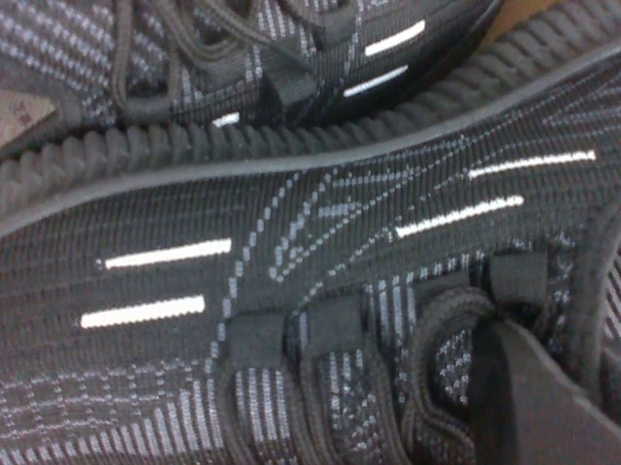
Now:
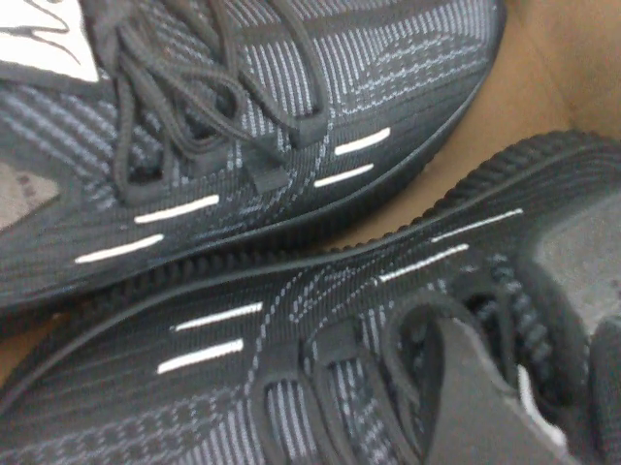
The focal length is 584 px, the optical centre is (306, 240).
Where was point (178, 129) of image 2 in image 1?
[184, 32]
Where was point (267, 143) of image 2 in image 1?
[289, 47]
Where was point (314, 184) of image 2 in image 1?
[344, 93]
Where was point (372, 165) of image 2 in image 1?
[406, 66]
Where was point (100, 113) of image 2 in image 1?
[94, 21]
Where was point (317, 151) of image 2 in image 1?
[346, 53]
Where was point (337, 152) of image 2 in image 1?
[367, 53]
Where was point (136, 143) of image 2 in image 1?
[137, 53]
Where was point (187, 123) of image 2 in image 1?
[196, 26]
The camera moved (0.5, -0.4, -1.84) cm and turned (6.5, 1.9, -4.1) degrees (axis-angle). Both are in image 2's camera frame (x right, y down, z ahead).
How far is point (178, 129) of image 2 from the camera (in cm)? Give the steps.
In image 1: (184, 32)
Lens distortion: small
Without the rotation = (184, 32) rotated by (-6.5, -1.9, 4.1) degrees = (181, 94)
Shift in y = 94 - 129 = -35 px
Pixels from centre = 94 - 240 = -146 px
Depth = (focal length * move down - pixels from centre * move ahead) / shift = (584 * (-0.4) - (-146) * (-1.84)) / (-35) = (-233.6 - 268.64) / (-35) = -502.24 / (-35) = 14.3 cm
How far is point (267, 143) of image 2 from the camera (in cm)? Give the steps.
In image 1: (289, 47)
Lens distortion: small
Without the rotation = (289, 47) rotated by (-6.5, -1.9, 4.1) degrees = (282, 117)
Shift in y = 117 - 143 = -26 px
Pixels from centre = 117 - 240 = -123 px
Depth = (focal length * move down - pixels from centre * move ahead) / shift = (584 * (-0.4) - (-123) * (-1.84)) / (-26) = (-233.6 - 226.32) / (-26) = -459.92 / (-26) = 17.7 cm
